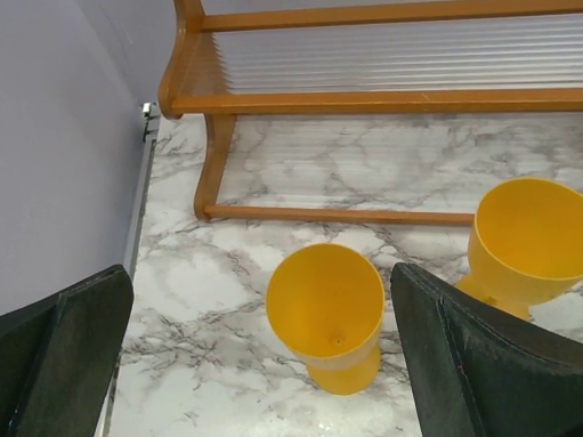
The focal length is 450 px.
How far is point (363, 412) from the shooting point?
418mm

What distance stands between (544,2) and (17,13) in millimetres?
520

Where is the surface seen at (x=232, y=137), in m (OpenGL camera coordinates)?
(-0.082, 0.112, -0.619)

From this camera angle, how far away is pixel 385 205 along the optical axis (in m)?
0.529

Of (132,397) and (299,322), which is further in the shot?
(132,397)

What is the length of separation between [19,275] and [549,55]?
540 millimetres

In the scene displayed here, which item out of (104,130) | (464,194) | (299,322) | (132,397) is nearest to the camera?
(299,322)

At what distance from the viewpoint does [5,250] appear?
39.5cm

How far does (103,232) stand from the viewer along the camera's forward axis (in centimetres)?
56.0

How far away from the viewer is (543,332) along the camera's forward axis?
8.9 centimetres

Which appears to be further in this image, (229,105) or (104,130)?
(104,130)

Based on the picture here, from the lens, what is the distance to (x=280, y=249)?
1.705ft

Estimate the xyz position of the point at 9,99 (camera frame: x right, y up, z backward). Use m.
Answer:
(-0.271, 0.114, -0.420)

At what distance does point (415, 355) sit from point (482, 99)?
32.4cm

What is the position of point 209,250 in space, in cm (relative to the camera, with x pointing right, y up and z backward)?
(-9.8, -3.8, -53.4)

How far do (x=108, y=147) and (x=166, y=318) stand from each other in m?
0.252

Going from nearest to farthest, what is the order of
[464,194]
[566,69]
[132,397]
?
1. [566,69]
2. [132,397]
3. [464,194]

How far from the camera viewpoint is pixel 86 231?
0.524 meters

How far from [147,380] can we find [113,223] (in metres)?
0.220

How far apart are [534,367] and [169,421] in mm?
443

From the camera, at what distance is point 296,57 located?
1.562 ft

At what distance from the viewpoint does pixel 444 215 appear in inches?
18.99

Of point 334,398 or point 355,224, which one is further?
point 355,224
